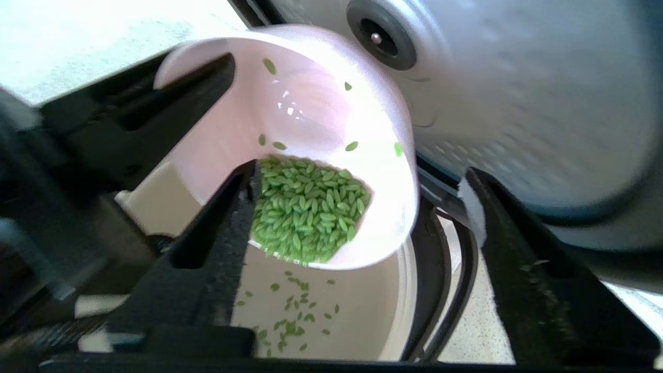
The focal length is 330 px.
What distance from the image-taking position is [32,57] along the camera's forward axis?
47.3 cm

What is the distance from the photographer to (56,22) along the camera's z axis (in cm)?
49.9

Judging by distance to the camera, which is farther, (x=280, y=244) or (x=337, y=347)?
(x=337, y=347)

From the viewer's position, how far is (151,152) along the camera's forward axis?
0.459 ft

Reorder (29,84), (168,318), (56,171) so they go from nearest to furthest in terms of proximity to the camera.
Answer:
1. (168,318)
2. (56,171)
3. (29,84)

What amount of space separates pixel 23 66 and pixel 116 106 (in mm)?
506

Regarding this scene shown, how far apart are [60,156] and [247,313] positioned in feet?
0.810

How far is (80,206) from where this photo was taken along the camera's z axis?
0.119m

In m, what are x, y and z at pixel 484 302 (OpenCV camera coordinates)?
(0.185, 0.140, 0.403)

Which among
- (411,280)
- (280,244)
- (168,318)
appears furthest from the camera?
(411,280)

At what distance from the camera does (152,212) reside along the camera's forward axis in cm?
26.8

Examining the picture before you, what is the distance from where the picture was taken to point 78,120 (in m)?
0.124

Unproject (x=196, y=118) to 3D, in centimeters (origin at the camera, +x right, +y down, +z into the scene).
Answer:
(-6.2, -3.1, 15.2)

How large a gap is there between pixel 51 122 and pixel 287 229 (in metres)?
0.103

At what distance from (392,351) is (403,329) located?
0.017 m

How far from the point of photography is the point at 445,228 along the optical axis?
0.273m

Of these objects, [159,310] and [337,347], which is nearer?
[159,310]

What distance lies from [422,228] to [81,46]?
542 millimetres

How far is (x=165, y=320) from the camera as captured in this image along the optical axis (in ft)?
0.212

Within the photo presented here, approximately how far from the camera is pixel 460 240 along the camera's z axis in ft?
0.910

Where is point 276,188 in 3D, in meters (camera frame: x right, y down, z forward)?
(-0.028, 0.001, 0.170)

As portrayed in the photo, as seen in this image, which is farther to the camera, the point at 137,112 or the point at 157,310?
the point at 137,112
